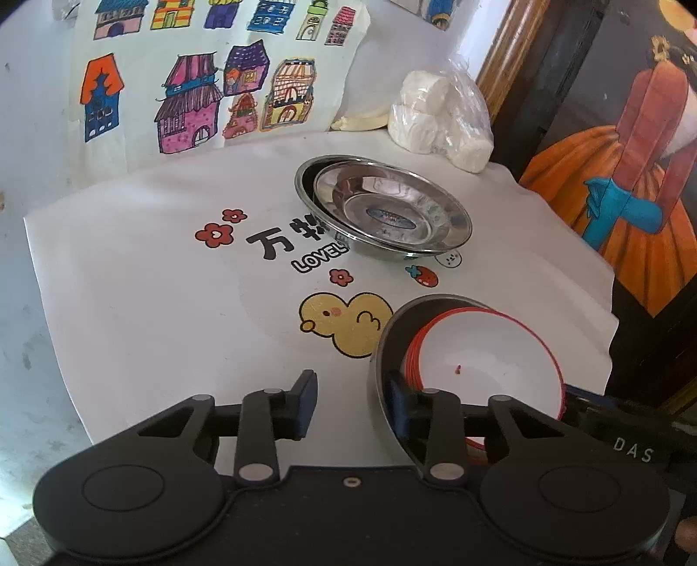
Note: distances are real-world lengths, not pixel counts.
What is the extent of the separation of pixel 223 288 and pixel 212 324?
3.0 centimetres

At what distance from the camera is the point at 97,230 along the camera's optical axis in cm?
20.1

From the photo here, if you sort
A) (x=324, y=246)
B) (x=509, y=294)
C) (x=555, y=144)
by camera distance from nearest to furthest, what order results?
(x=324, y=246), (x=509, y=294), (x=555, y=144)

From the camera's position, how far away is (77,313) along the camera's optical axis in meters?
0.157

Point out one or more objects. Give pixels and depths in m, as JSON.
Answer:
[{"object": "grey metal bowl", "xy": [394, 335], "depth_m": 0.159}]

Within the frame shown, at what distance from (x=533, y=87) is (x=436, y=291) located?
0.784 m

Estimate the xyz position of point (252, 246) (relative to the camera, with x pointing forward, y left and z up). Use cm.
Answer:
(24.5, 7.7, 4.2)

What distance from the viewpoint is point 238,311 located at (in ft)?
0.662

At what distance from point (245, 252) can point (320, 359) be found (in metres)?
0.103

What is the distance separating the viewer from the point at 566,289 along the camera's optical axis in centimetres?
36.3

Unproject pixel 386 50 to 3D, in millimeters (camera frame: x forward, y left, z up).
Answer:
(408, -56, 401)

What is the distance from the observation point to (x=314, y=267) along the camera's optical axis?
25.0 cm

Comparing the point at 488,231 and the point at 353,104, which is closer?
the point at 488,231

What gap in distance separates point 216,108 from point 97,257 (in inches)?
8.34

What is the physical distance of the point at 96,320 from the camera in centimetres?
16.0

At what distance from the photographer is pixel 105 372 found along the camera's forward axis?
0.143 m

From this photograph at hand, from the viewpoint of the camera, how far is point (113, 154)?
0.230m

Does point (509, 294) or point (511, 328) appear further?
point (509, 294)
